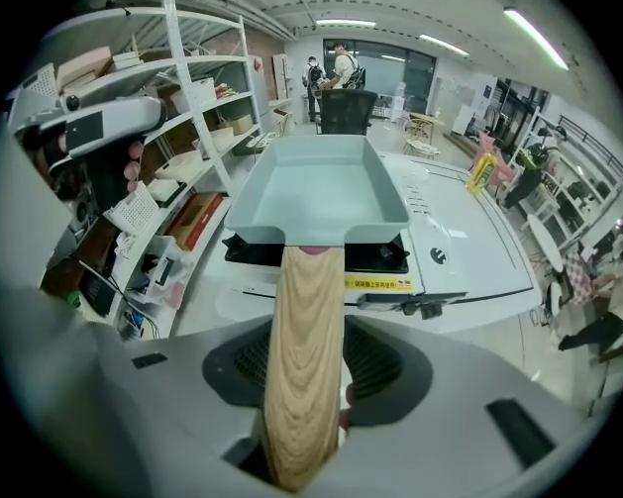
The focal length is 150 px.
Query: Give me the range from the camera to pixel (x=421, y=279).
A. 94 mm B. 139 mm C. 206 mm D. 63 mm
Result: B
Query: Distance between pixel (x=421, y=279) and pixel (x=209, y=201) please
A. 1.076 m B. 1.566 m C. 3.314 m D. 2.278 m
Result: B
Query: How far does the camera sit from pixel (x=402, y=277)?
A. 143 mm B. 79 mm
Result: A
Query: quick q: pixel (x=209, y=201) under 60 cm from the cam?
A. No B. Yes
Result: A
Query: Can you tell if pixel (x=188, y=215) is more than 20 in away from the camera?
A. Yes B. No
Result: A
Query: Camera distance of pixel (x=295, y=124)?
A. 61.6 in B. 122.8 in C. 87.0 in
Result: B
